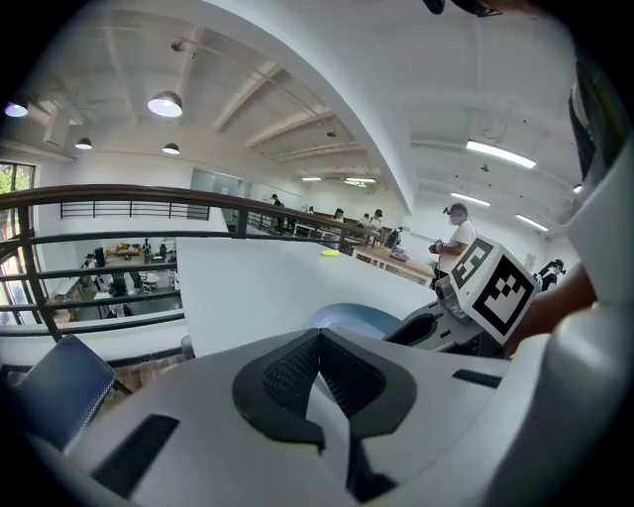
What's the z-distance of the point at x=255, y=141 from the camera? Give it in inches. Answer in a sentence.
The point at x=255, y=141 lies at roughly 182.9 in from the camera.
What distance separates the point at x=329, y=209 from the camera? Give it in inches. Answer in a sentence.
Relative to the camera, the point at x=329, y=209 sits at a depth of 249.9 in.
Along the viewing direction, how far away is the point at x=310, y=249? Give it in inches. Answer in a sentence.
The estimated depth of the point at x=310, y=249 from the camera is 40.6 in.
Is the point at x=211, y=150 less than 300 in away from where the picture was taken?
yes
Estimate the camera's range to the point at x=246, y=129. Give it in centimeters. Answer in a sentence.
The z-distance from the camera to the point at x=246, y=129 is 409.3 cm.
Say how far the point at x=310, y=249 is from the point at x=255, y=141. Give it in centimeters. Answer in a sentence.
The Euclidean distance from the point at x=310, y=249 to the point at x=255, y=141 measures 608.3 cm.
